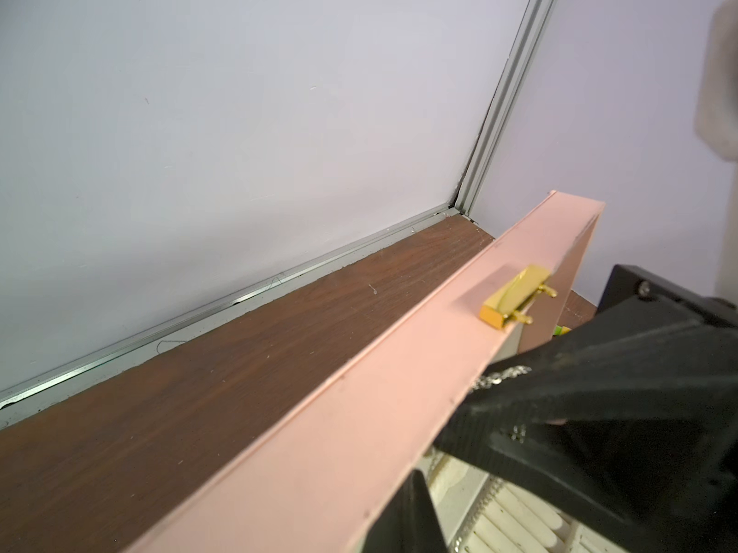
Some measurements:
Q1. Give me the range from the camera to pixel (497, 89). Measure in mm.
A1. 538 mm

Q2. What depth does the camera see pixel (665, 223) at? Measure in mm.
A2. 439 mm

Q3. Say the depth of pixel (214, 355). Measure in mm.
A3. 338 mm

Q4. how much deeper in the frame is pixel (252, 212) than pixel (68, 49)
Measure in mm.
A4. 148 mm

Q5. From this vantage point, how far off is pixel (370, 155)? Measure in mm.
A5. 436 mm

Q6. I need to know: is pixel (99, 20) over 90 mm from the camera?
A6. yes

